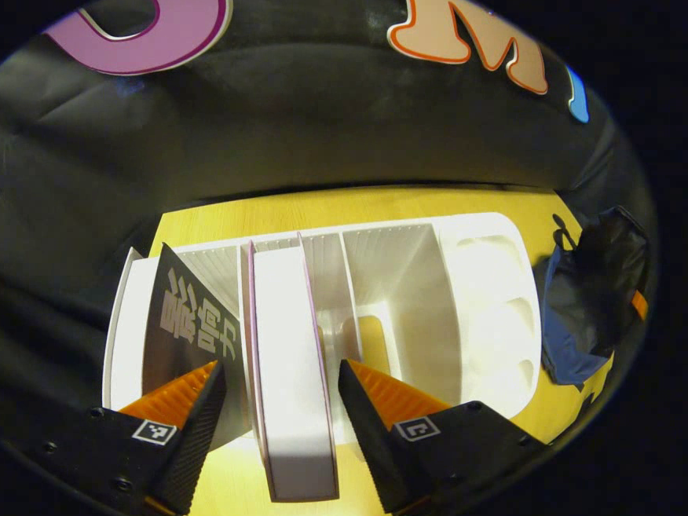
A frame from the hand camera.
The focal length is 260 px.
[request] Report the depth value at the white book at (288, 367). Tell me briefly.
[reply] The estimated depth of the white book at (288, 367) from the camera is 10.3 centimeters.
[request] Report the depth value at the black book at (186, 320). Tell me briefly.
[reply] The estimated depth of the black book at (186, 320) from the camera is 12.9 centimeters.
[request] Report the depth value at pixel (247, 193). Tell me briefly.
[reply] The estimated depth of pixel (247, 193) from the camera is 38.8 centimeters.
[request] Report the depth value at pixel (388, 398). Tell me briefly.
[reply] The estimated depth of pixel (388, 398) from the camera is 9.5 centimeters.
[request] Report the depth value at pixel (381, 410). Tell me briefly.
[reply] The estimated depth of pixel (381, 410) from the camera is 8.6 centimeters.
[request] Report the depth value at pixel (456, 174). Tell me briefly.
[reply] The estimated depth of pixel (456, 174) from the camera is 44.9 centimeters.
